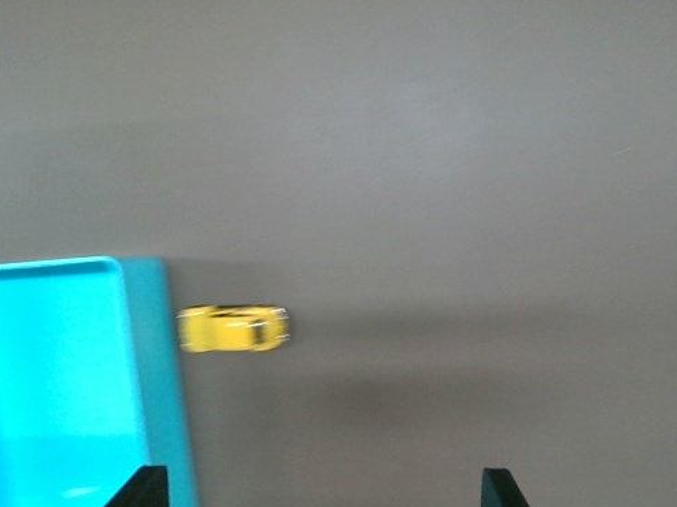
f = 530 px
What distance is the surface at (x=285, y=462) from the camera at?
Roughly 57.3 cm
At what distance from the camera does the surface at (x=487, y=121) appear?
Roughly 51.0 cm
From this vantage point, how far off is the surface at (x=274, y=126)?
Roughly 53.8 cm
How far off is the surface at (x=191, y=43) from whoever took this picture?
Roughly 54.1 cm
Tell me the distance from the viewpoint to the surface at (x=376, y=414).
Roughly 55.4 cm
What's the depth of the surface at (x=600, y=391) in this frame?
Roughly 52.0 cm
